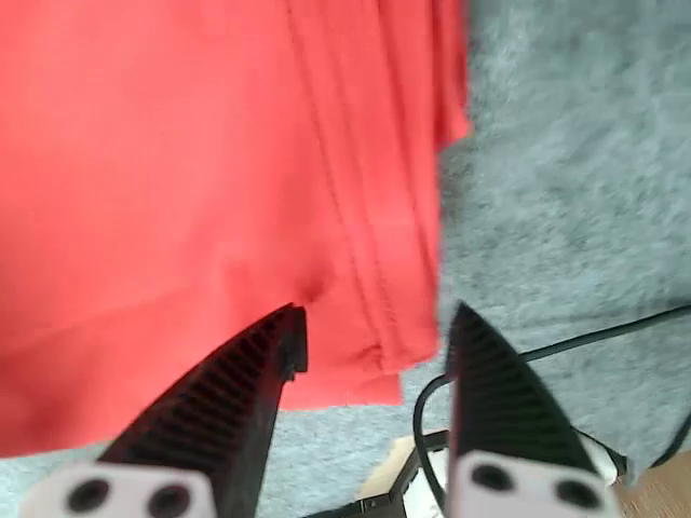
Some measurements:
1. Along the camera's viewing axis, how much farther is pixel (512, 299) than pixel (658, 194)?
My estimate is 2.6cm.
2. How far is pixel (533, 250) from me, looking through this camera?
Pixel (533, 250) sits about 16.5cm away.
3. depth of the red shirt at (163, 162)
I'd estimate 13.3cm.
4. Need depth of pixel (526, 395) from the camera.
Its depth is about 9.1cm.
5. The red shirt at (163, 162) and pixel (526, 395): distance?
10.5cm or so.
6. For this image, determine the depth of pixel (595, 24).
It's about 11.9cm away.
7. Please report the distance between the lens and pixel (257, 66).
I'd say 11.9cm.
